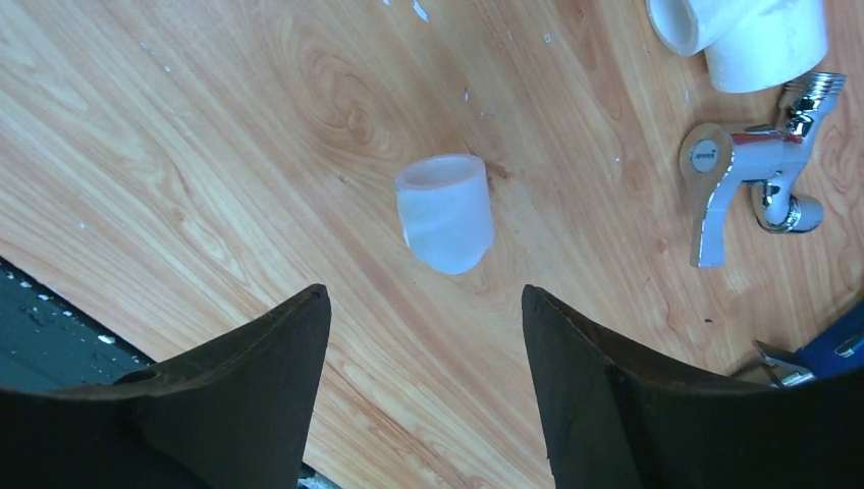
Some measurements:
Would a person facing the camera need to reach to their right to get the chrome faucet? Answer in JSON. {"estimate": "no"}
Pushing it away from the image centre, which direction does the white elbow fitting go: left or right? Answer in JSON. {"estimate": "right"}
